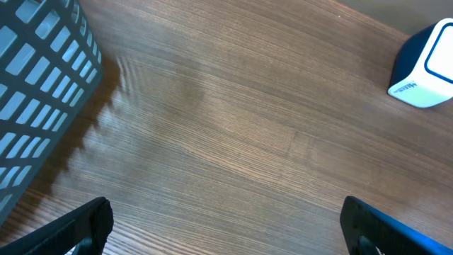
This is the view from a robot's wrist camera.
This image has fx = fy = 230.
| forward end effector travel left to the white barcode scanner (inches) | 11.8 |
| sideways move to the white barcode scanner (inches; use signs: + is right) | +12.5 |
